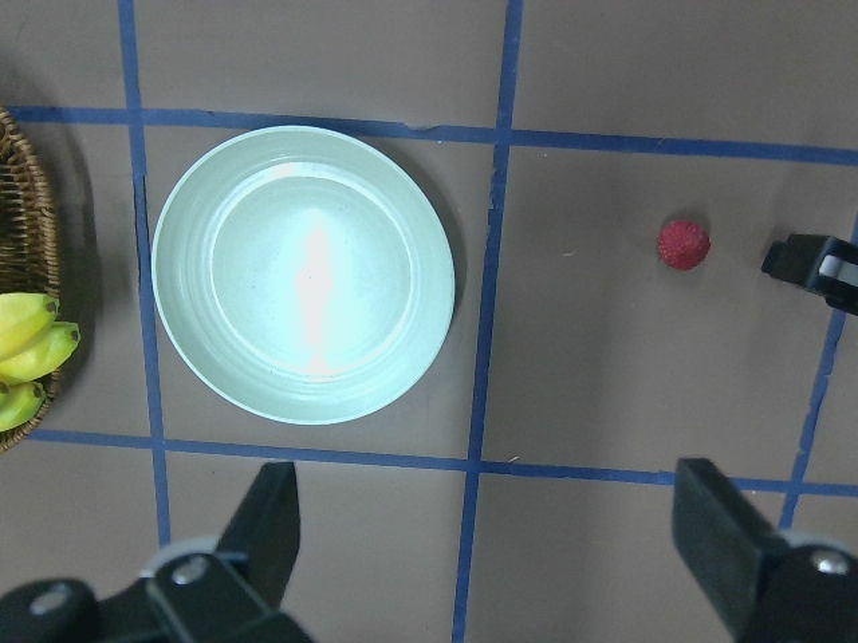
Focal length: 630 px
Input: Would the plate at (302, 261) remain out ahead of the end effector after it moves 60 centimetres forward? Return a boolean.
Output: false
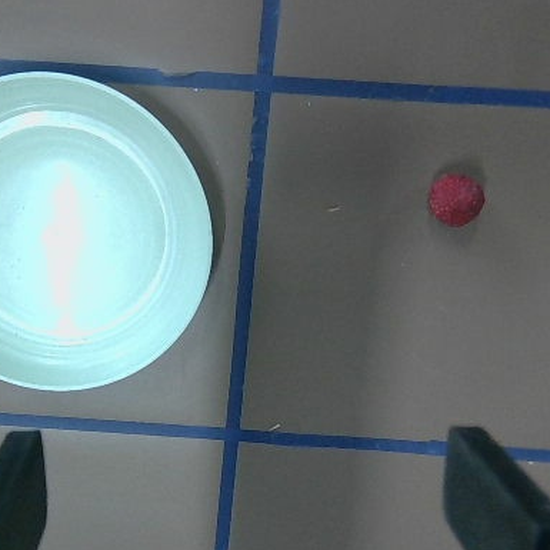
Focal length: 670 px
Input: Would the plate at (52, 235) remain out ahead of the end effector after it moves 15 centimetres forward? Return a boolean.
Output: true
